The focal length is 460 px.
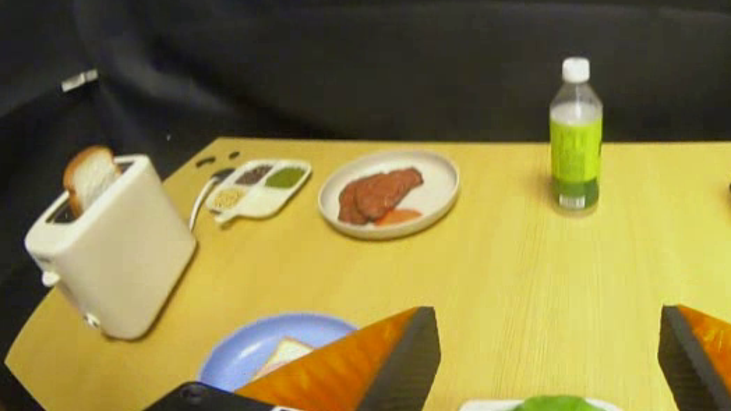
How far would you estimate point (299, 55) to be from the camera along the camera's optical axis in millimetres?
810

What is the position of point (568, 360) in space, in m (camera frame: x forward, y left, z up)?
(0.352, -0.160, -0.161)

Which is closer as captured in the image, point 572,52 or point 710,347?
point 710,347

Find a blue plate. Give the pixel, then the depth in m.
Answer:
(254,340), 0.433 m

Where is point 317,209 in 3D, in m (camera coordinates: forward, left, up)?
(0.669, 0.071, -0.008)

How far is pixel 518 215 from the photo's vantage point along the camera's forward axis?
1.789 feet

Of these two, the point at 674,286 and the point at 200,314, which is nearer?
the point at 674,286

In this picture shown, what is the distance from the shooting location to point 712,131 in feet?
1.928

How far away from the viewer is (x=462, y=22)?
64.7 cm

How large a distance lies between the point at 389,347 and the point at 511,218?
1.471 feet

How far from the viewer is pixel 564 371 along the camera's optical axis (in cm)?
34.3

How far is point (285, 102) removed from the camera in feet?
2.942

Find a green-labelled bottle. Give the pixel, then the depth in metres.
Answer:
(575, 140), 0.438 metres

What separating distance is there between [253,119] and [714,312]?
919 mm

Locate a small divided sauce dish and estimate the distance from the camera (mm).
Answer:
(260, 185), 741 mm

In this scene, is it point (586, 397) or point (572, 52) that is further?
point (572, 52)

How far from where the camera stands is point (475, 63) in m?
0.684

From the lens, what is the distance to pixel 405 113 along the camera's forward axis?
31.43 inches

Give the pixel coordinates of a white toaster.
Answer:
[115, 262]

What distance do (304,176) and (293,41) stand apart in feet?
0.953

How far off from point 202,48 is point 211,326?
0.677m
